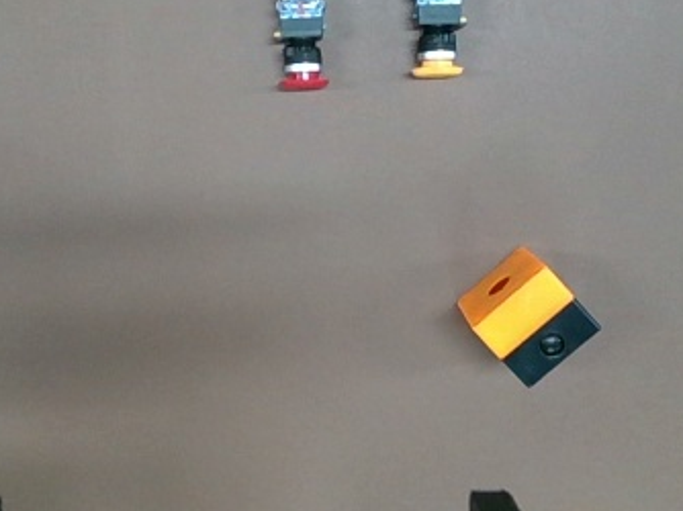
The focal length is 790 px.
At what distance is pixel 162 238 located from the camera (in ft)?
2.13

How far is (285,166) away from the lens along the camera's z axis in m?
0.64

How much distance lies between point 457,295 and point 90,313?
30.8cm

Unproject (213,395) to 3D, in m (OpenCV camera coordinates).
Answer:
(-0.110, 0.120, 0.680)

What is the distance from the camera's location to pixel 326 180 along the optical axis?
0.64m

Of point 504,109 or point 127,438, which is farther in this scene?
point 127,438

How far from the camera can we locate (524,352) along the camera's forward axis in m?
0.60

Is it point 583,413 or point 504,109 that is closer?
point 504,109

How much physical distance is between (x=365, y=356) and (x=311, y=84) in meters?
0.23

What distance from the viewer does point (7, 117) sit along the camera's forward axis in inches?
24.55

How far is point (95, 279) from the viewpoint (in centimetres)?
65.5

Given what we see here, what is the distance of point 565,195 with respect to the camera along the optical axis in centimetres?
64.9

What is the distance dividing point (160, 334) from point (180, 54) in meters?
0.23

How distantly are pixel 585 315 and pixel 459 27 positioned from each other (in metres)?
0.23

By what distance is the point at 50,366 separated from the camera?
671 mm

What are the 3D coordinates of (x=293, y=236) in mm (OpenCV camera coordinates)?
(-40, -16, 651)

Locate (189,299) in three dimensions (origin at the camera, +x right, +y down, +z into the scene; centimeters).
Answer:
(-12.8, 3.7, 66.1)

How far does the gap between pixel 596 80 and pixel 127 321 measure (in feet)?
1.41

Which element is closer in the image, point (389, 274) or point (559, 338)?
point (559, 338)

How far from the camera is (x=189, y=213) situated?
64.5 centimetres

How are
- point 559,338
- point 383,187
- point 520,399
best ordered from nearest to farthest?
point 559,338 → point 383,187 → point 520,399

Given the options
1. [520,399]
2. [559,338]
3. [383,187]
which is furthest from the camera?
[520,399]

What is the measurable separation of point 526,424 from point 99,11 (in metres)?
0.49
